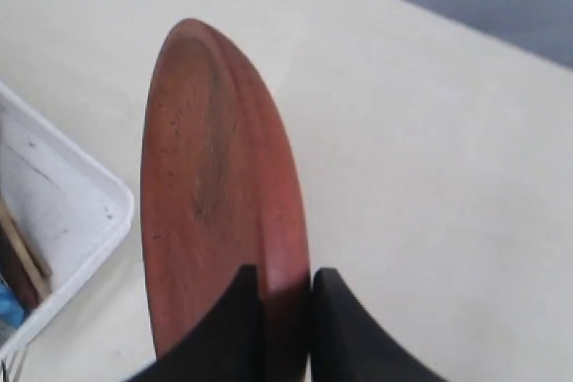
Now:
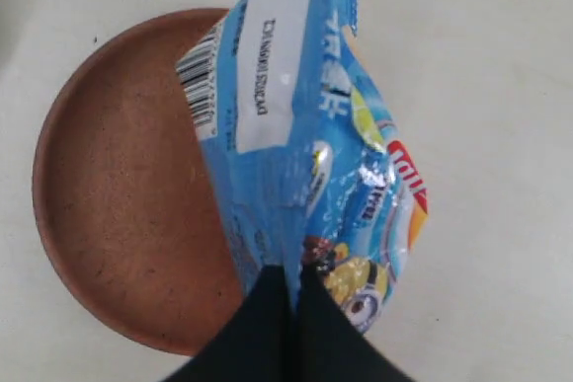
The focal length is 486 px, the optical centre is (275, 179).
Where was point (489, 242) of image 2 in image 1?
[450, 336]
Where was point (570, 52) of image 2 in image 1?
[487, 214]
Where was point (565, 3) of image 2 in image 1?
[478, 185]
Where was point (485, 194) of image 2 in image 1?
[443, 304]
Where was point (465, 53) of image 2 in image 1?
[417, 218]
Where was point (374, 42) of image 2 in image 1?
[361, 215]
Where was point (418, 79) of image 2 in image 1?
[389, 234]
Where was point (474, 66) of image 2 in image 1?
[424, 225]
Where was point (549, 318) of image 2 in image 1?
out of view
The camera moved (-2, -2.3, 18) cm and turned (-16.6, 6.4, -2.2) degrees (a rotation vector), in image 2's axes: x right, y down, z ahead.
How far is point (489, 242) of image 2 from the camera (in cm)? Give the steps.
Match in image 1: (450, 336)
Lens distortion: small
Without the rotation = (450, 336) rotated by (16.6, -6.4, 2.2) degrees = (381, 192)
Shift in x = 381 − 489 = -108 px
Pixels from centre = 381 − 275 = 106 px
Depth = (focal length × move right − pixels from centre × move ahead) ÷ shift = (486 × (-2) − 106 × 18) ÷ (-108) = (-972 − 1908) ÷ (-108) = -2880 ÷ (-108) = 26.7 cm
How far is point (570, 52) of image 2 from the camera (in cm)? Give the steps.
Match in image 1: (487, 214)
Lens distortion: small
Without the rotation = (487, 214) rotated by (16.6, -6.4, 2.2) degrees = (429, 80)
Shift in x = 429 − 570 = -141 px
Pixels from centre = 429 − 275 = 154 px
Depth = (focal length × move right − pixels from centre × move ahead) ÷ shift = (486 × (-2) − 154 × 18) ÷ (-141) = (-972 − 2772) ÷ (-141) = -3744 ÷ (-141) = 26.6 cm
